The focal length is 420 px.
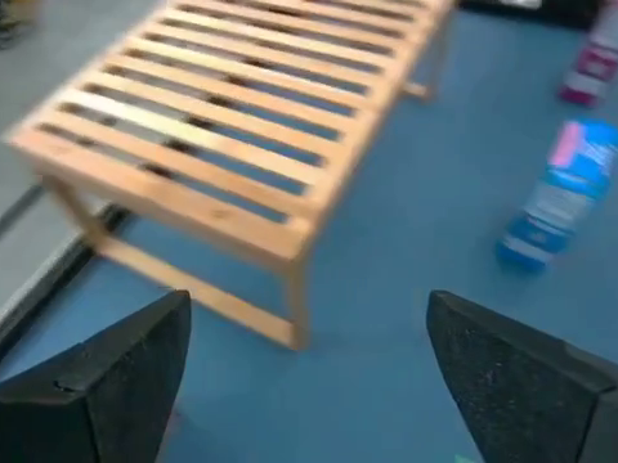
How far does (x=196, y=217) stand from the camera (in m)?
0.26

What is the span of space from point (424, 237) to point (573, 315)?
149 millimetres

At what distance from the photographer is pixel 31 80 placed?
6.443 ft

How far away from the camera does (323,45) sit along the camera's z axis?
0.35 m

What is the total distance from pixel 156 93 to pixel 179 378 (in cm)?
28.7

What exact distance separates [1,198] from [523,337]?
1922 mm

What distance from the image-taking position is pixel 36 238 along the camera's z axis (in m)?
1.42

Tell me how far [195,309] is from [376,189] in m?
0.24

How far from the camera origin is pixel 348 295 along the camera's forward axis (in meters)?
0.41

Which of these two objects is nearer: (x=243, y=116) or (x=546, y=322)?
(x=243, y=116)

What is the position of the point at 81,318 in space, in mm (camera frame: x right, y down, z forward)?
(-230, 88, 401)

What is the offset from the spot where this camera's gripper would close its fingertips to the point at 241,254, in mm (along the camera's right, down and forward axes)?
(-43, -6, 150)

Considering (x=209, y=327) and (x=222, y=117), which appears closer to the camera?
(x=222, y=117)

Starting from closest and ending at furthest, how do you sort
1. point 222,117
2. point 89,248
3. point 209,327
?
point 222,117 < point 209,327 < point 89,248

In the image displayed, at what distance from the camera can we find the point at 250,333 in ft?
1.29

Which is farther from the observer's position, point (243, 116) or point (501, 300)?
point (501, 300)

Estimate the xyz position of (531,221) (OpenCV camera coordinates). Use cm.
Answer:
(18.9, -0.8, 37.3)

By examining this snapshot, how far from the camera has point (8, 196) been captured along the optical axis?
5.054 feet

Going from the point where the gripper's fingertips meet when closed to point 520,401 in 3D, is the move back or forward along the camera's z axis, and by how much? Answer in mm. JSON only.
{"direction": "back", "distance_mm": 34}

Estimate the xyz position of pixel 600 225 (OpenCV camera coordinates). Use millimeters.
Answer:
(298, -6, 453)

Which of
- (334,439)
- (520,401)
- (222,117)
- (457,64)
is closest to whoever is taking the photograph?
(520,401)

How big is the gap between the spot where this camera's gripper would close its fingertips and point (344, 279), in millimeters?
317

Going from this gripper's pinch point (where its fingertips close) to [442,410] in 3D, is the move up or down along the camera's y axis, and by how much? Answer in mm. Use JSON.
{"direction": "down", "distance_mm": 130}

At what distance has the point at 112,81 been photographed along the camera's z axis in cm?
33.8

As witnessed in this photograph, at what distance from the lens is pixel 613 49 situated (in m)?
0.49

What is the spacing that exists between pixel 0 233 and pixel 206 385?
4.952 ft

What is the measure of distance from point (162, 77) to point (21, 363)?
30.2 cm
